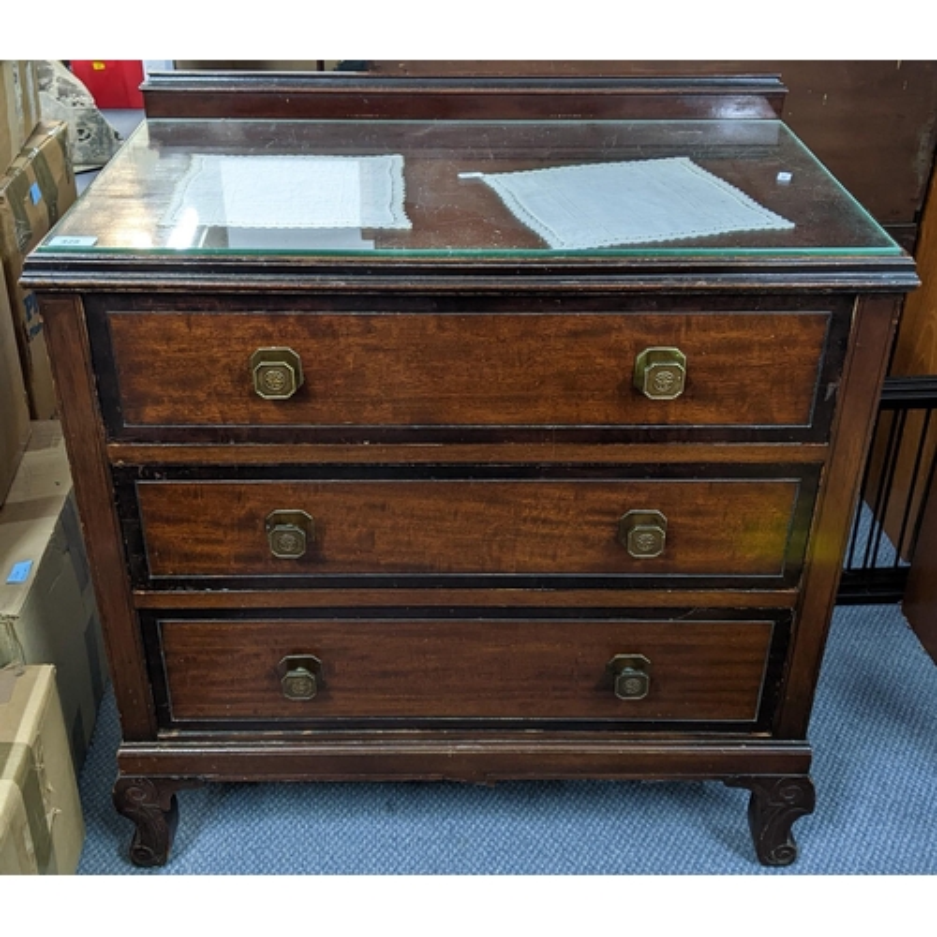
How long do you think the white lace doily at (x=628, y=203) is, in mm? It's about 346 millimetres long.
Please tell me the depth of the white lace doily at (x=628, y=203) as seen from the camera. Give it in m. 1.743 metres, roughly.
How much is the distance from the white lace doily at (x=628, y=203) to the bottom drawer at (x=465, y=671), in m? roughly 0.562 metres
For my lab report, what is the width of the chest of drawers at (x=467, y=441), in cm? roughly 85.3 centimetres
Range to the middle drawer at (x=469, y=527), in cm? 179.4 centimetres from the camera.
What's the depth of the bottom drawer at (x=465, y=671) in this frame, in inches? Looks like 74.9 inches.
